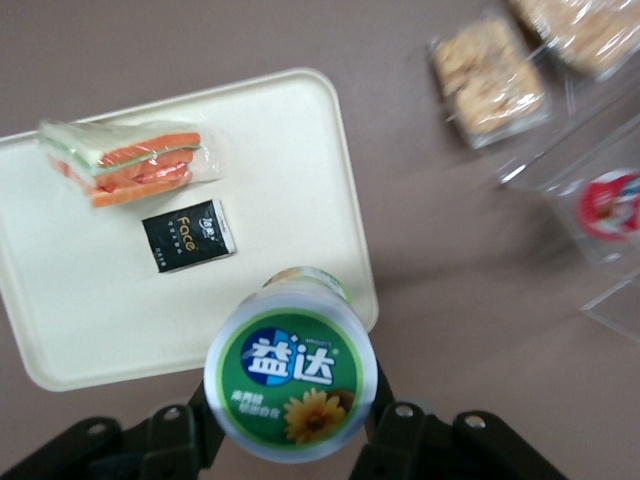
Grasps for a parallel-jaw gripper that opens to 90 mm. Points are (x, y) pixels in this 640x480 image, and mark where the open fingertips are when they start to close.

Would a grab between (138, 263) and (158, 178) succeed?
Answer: No

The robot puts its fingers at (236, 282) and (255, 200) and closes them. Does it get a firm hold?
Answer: No

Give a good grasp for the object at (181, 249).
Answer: [[176, 276], [199, 192]]

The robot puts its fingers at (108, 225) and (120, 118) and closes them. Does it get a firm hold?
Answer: Yes

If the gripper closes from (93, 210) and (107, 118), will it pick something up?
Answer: Yes

